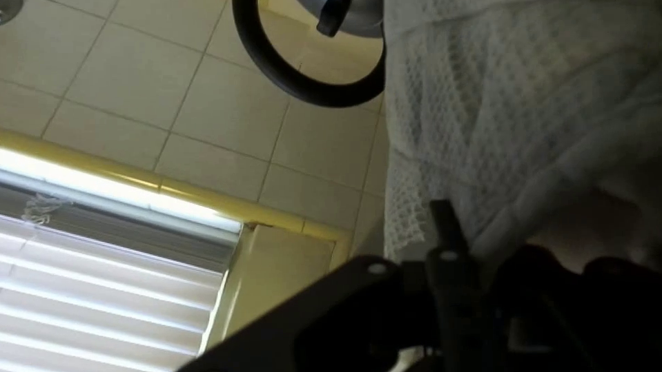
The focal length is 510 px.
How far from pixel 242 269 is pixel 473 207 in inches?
15.82

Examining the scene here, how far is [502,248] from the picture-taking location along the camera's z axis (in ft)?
0.414

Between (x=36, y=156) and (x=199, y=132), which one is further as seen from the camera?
(x=199, y=132)

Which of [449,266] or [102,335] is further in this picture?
[102,335]

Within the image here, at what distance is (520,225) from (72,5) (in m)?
0.606

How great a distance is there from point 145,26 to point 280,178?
0.238m

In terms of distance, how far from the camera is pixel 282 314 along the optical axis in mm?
104

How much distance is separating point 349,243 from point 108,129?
277 mm

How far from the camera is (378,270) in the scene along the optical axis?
118 mm

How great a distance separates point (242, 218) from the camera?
0.526 meters

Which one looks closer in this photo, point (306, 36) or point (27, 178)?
point (27, 178)

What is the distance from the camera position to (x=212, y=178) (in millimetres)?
542

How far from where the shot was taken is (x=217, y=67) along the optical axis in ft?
1.958

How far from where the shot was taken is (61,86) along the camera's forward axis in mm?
545

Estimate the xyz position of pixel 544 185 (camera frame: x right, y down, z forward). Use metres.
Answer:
(0.052, 0.000, 0.121)

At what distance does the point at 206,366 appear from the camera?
91mm

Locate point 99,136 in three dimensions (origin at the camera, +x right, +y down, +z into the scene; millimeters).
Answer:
(-236, -50, 533)
